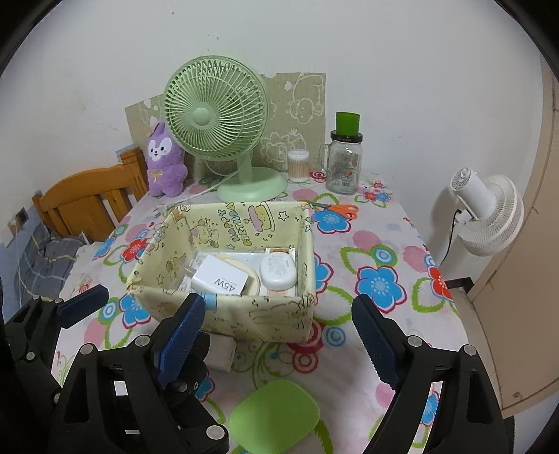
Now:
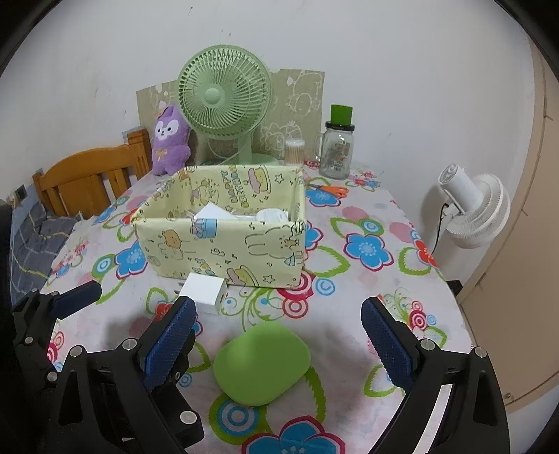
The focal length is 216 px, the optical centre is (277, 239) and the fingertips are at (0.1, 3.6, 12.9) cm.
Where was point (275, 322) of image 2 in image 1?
[285, 379]
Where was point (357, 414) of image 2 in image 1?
out of view
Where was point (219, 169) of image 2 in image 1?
[215, 208]
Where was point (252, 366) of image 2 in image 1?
[264, 423]
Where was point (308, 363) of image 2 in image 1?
[318, 417]
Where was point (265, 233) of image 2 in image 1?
[270, 308]
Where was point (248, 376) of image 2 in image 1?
[262, 432]
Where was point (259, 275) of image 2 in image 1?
[267, 335]
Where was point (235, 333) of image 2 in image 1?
[247, 391]
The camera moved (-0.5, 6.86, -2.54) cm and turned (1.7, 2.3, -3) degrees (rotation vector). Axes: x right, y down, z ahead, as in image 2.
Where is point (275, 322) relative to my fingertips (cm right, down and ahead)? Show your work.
Same point in image 1: (285, 379)
Lens distortion: too large to triangulate
Depth: about 21.4 cm
Right of the camera: about -0.2 cm
Down from the camera: about 8.7 cm
From the fingertips = (right, down, depth) - fingertips = (-0.2, 8.7, 21.4) - (0.1, 3.6, 12.9) = (-0.3, 5.1, 8.5) cm
Between the fingers? no
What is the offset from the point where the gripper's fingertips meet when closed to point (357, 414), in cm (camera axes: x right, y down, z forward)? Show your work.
Same point in image 1: out of view, so can't triangulate
Depth: about 13.7 cm
Right of the camera: about 7.2 cm
Down from the camera: about 16.0 cm
From the fingertips = (right, down, depth) - fingertips = (7.2, 16.0, 13.7) - (0.1, 3.6, 12.9) = (7.1, 12.4, 0.8) cm
Between the fingers? no
